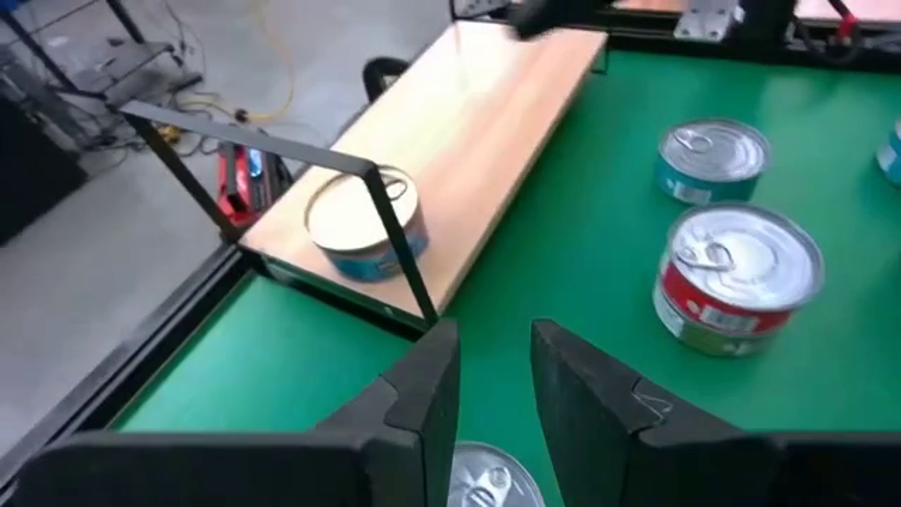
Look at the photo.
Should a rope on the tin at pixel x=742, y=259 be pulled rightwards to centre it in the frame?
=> no
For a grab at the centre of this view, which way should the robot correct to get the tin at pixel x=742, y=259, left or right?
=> right
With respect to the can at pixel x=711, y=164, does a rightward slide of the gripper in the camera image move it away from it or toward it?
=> toward it
